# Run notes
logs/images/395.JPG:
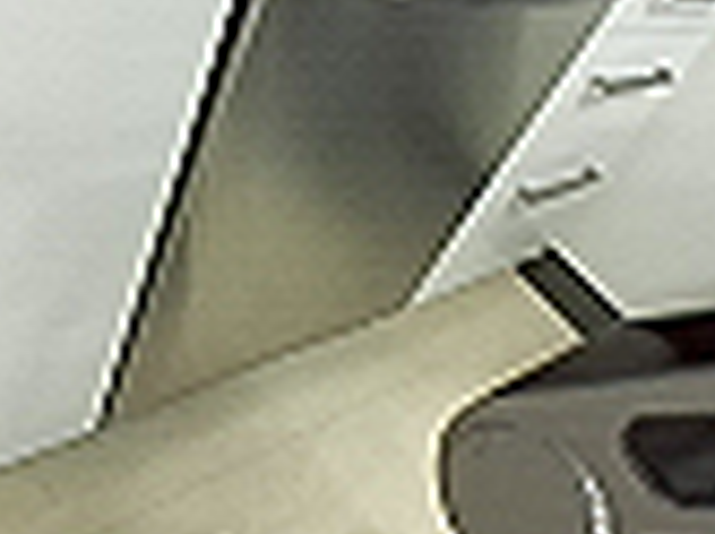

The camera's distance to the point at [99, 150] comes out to 656 millimeters.
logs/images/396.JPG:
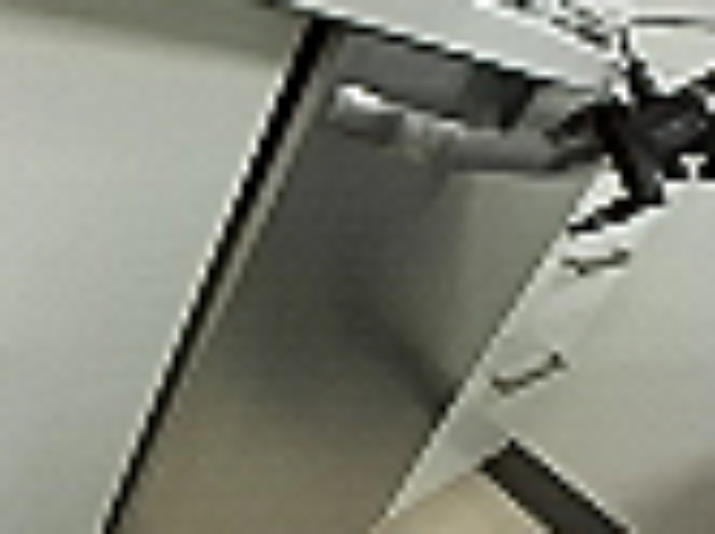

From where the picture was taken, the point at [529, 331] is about 1245 millimeters away.
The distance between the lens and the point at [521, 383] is 1330 millimeters.
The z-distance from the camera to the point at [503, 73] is 643 millimeters.
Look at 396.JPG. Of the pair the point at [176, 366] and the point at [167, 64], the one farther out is the point at [176, 366].
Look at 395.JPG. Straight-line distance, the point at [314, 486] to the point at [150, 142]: 690 millimeters.
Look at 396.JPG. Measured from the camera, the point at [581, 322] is 1471 millimeters away.
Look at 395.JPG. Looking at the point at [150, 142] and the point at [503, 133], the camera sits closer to the point at [150, 142].
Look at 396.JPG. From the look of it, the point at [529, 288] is 1111 millimeters from the camera.
